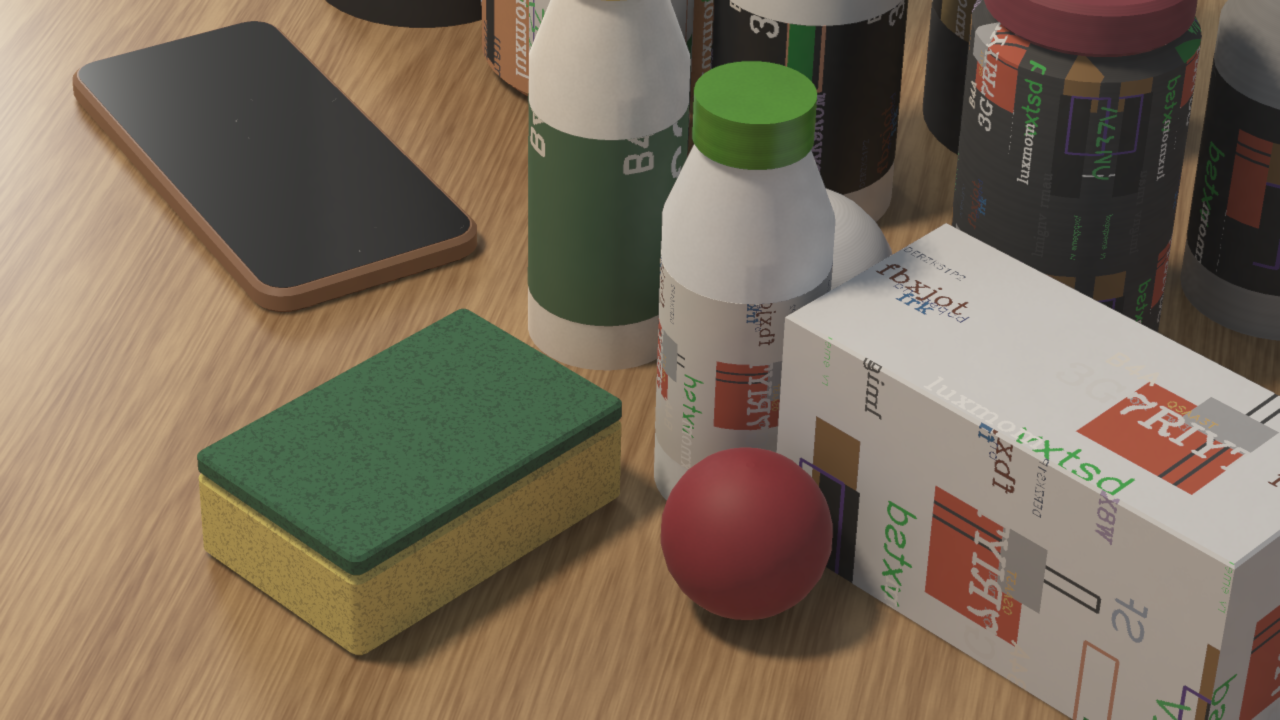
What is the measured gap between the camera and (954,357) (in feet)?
2.466

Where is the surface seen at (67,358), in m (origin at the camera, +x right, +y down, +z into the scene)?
(-0.159, 0.000, 0.862)

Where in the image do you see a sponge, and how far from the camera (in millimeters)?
[409, 478], 769 millimeters

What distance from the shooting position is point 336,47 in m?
1.005

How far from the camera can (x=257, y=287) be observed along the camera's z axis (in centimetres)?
88.0

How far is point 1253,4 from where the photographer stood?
0.843m

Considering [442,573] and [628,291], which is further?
[628,291]

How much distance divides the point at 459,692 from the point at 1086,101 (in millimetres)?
221

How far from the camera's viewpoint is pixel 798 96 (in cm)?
75.6

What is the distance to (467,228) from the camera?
905 millimetres

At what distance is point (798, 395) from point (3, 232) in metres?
0.269

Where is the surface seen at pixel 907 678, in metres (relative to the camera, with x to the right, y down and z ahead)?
(0.066, 0.078, 0.762)

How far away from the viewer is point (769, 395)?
2.575 ft

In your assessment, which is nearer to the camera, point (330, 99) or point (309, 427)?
point (309, 427)

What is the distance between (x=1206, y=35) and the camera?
40.36 inches

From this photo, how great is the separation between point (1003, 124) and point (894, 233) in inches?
4.46

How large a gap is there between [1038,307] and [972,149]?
0.246 ft

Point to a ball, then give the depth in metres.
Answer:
(746, 533), 0.751 metres

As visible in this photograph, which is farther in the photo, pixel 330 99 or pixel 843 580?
pixel 330 99
